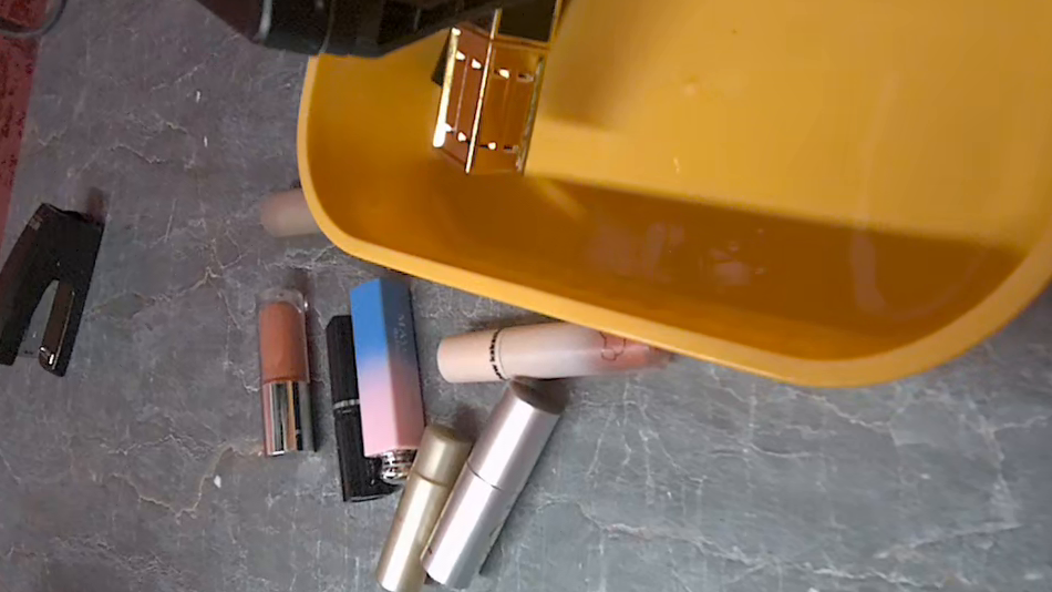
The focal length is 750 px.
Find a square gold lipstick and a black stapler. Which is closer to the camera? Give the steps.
Square gold lipstick: pixel (486, 97), depth ≈ 23.1 cm
Black stapler: pixel (57, 254), depth ≈ 48.0 cm
Comparison: 23.1 < 48.0
Answer: square gold lipstick
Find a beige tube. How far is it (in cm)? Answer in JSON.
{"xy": [547, 351], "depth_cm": 26.8}
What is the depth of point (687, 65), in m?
0.258
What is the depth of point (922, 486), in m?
0.212
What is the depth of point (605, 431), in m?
0.272
